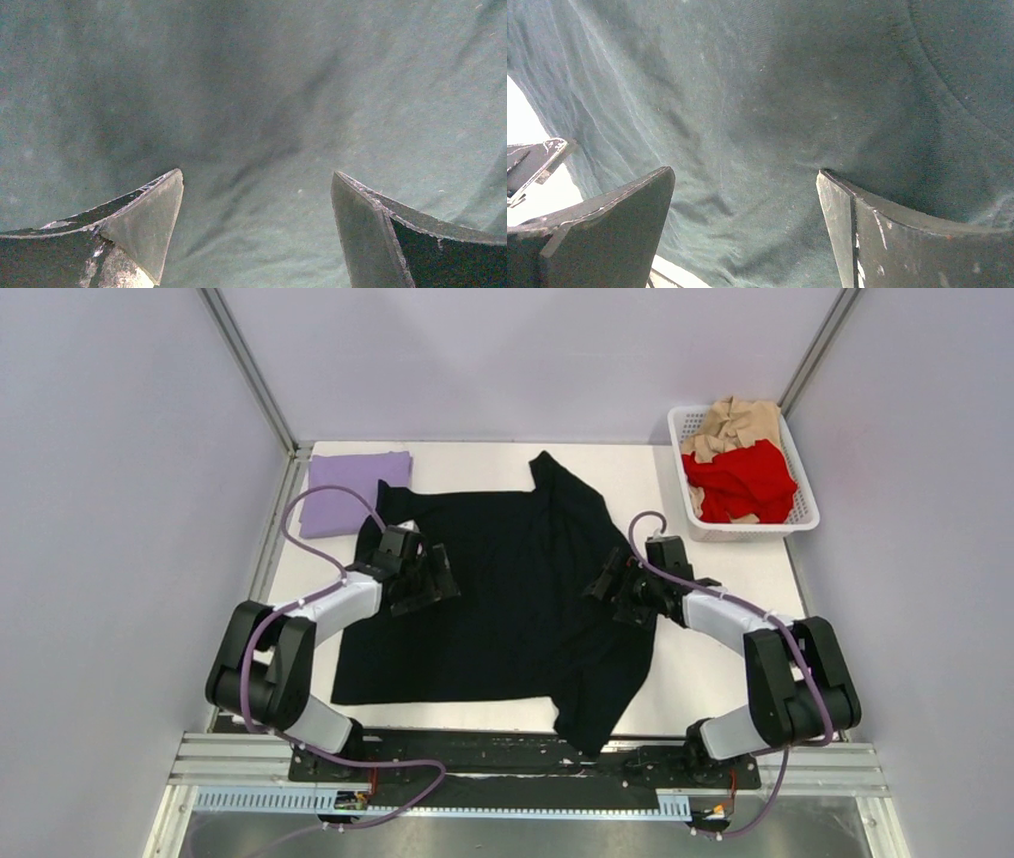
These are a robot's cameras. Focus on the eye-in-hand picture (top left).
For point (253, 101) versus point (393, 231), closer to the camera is point (393, 231).
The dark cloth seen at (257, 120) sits 157mm from the camera.
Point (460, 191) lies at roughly 260mm from the camera.
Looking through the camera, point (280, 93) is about 155mm away.
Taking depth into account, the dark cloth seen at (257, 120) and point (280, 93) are 22mm apart.
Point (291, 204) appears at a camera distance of 190mm.
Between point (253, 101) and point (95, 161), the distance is 92mm.
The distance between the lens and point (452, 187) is 252mm.
